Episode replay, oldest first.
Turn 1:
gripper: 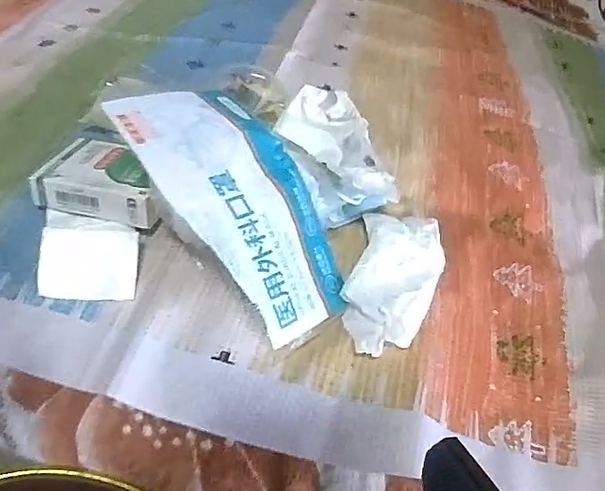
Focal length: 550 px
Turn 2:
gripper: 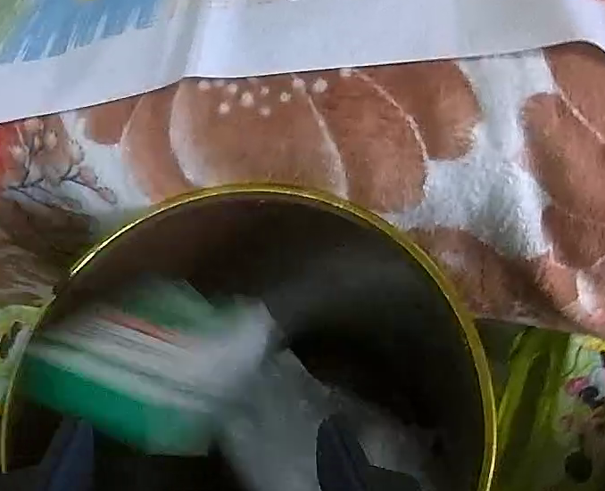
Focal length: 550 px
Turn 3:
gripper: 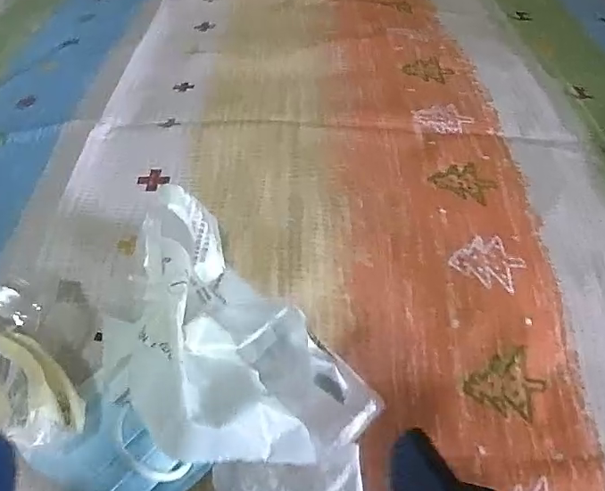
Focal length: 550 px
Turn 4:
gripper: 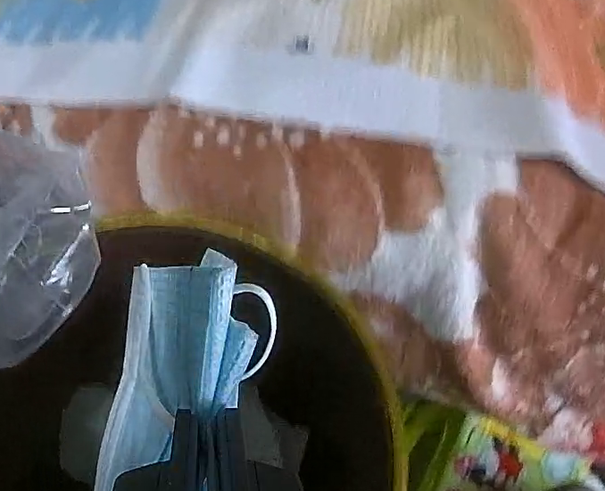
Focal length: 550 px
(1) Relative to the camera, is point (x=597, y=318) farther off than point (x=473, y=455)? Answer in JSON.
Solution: {"estimate": false}
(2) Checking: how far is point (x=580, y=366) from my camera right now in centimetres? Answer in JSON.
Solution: {"estimate_cm": 26.2}
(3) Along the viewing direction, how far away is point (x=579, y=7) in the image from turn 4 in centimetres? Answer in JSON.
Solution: {"estimate_cm": 31.6}
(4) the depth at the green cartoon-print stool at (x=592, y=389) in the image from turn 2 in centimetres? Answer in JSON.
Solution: {"estimate_cm": 42.5}
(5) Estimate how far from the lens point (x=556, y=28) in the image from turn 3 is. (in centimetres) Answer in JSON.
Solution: {"estimate_cm": 52.0}
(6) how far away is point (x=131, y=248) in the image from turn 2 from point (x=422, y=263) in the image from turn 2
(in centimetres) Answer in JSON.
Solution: {"estimate_cm": 15.5}
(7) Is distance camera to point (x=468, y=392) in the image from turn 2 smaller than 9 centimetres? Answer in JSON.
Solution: {"estimate": false}
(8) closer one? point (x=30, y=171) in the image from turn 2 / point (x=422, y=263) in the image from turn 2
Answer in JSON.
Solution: {"estimate": "point (x=422, y=263) in the image from turn 2"}
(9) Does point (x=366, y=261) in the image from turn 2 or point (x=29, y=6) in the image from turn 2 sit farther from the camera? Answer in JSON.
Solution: {"estimate": "point (x=29, y=6) in the image from turn 2"}
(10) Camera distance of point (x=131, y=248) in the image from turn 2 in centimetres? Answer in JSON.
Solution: {"estimate_cm": 28.9}
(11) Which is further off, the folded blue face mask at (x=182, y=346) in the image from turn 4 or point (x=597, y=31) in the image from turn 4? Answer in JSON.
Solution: {"estimate": "point (x=597, y=31) in the image from turn 4"}
